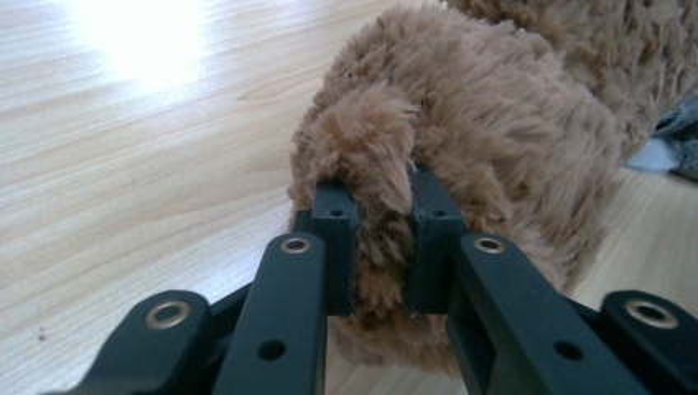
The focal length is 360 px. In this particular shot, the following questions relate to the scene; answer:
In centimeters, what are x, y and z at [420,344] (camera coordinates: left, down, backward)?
(-2.1, 4.4, -10.6)

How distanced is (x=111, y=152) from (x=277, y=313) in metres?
0.19

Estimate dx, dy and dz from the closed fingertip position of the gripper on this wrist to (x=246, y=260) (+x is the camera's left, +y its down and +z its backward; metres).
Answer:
(0.062, 0.030, -0.069)

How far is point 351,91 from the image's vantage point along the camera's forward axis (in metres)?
0.10

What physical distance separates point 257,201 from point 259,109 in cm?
7.2

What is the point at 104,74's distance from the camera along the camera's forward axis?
223 millimetres

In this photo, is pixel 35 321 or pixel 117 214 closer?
pixel 35 321

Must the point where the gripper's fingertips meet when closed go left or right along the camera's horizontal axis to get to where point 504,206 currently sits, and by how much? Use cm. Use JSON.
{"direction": "right", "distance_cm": 3.4}

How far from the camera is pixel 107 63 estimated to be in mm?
229

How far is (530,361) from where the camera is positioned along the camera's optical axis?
48 mm

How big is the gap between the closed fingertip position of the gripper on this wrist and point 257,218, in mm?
103

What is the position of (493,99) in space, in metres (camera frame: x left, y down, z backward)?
(-0.040, -0.028, -0.100)

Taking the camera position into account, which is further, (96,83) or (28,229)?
(96,83)

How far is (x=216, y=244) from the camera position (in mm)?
182

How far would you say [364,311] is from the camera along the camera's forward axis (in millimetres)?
102

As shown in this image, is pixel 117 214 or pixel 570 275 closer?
pixel 570 275

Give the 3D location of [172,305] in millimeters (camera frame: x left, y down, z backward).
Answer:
(31, 19, -62)

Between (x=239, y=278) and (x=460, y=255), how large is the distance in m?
0.13

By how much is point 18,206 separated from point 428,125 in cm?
19.5

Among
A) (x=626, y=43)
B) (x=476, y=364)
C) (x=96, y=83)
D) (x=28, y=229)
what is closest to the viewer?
(x=476, y=364)

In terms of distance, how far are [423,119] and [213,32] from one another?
23.3 cm

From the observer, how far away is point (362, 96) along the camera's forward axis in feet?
0.32

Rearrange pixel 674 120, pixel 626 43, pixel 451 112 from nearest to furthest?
pixel 451 112
pixel 626 43
pixel 674 120

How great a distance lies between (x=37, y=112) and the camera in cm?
19.8

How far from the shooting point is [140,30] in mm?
252

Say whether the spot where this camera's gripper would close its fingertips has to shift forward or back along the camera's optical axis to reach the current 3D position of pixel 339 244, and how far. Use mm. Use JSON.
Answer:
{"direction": "back", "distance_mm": 28}

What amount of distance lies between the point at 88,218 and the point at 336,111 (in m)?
0.15
